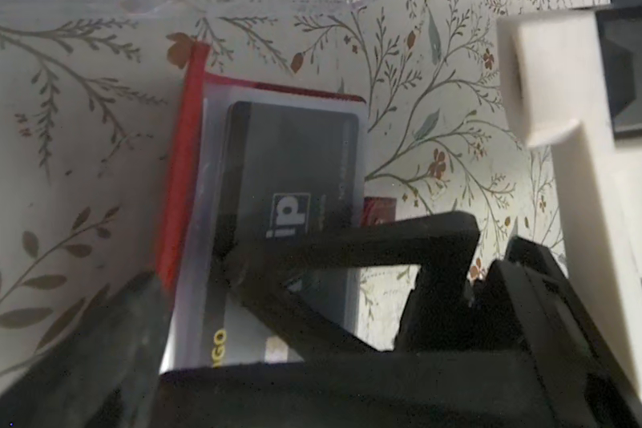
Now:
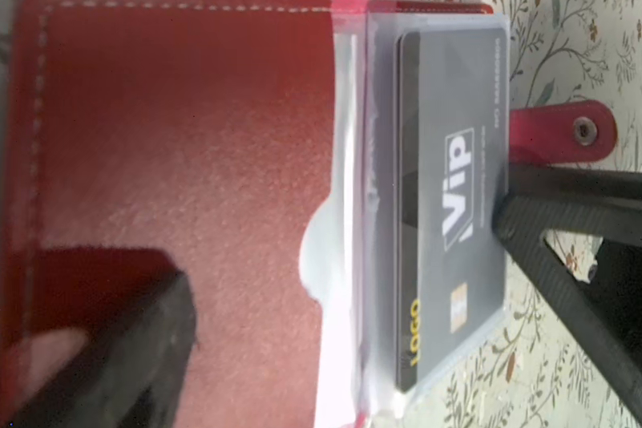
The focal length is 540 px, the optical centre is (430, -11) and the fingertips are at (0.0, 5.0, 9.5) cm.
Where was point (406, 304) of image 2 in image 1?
[209, 334]
